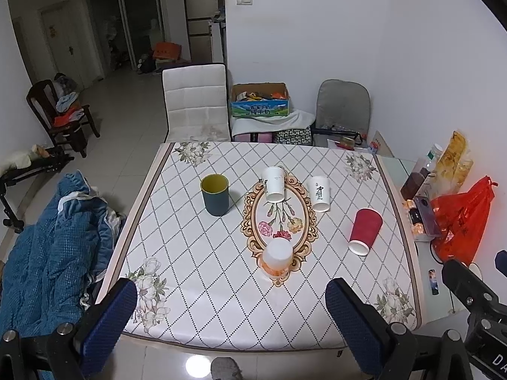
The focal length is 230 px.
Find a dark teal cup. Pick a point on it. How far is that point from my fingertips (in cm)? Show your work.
Where the fingertips would meet: at (229, 271), depth ≈ 13.1 cm
Dark teal cup: at (215, 195), depth ≈ 56.9 cm
Forward = object depth - fingertip depth = 56.9 - 13.1 = 43.8 cm
Right of the fingertips ≈ -3.6 cm
Down from the fingertips ≈ -7.6 cm
Straight-line distance = √(forward² + right² + down²) = √(43.8² + (-3.6)² + (-7.6)²) = 44.6 cm
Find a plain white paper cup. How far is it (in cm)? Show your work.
Location: (274, 184)
Edges: (273, 166), (274, 203)
Size in the image = √((274 - 273)² + (203 - 166)²) = 37 px
Actual size ≈ 10.8 cm
Distance from the camera = focal length × actual size / size in the image = 230 × 10.8 / 37 = 67.1 cm
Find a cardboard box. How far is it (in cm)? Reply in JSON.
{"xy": [260, 101], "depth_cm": 120.3}
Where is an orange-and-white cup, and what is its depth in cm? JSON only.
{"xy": [277, 259], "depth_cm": 47.3}
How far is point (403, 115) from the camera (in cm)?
89.2
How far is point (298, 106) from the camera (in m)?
1.41
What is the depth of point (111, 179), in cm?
181.3
